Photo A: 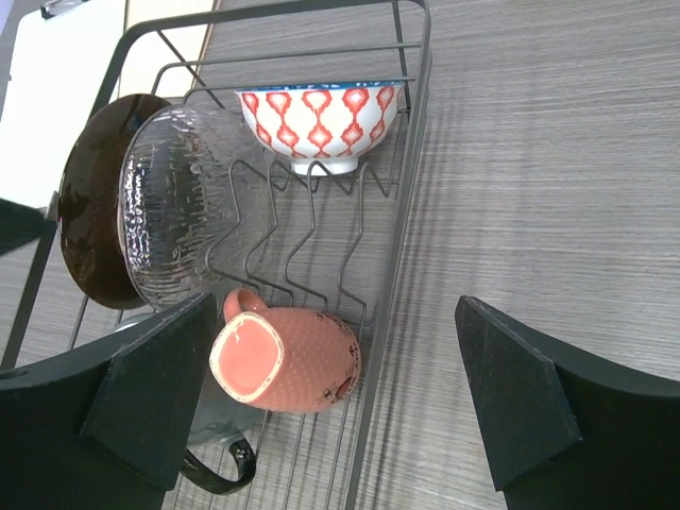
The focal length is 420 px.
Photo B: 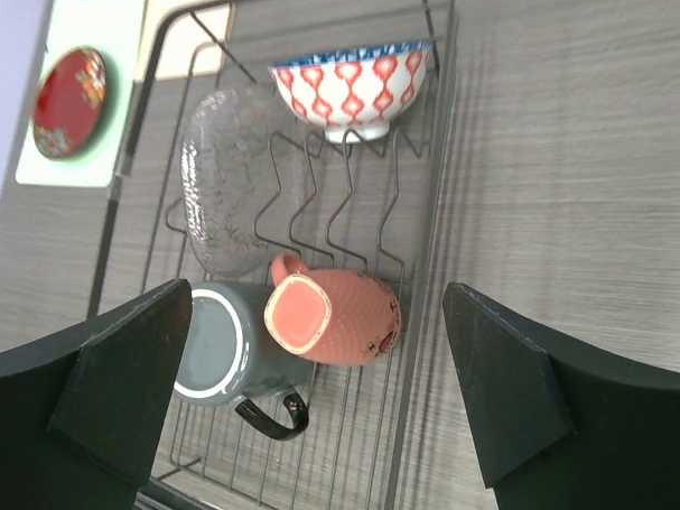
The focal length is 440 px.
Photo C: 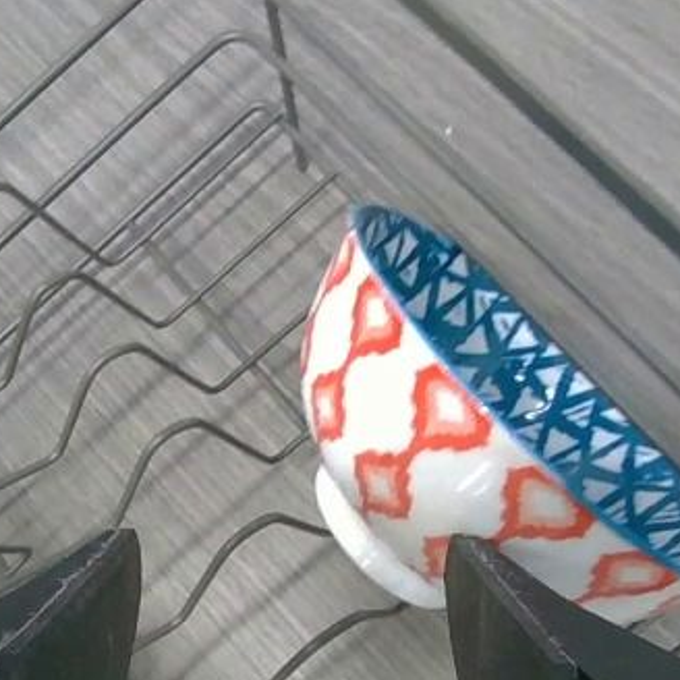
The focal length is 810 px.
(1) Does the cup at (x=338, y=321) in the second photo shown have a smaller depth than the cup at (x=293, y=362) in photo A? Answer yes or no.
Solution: No.
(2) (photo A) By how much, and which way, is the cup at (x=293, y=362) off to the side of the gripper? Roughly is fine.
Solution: Left: 22 mm.
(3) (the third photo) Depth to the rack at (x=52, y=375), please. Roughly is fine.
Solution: 305 mm.
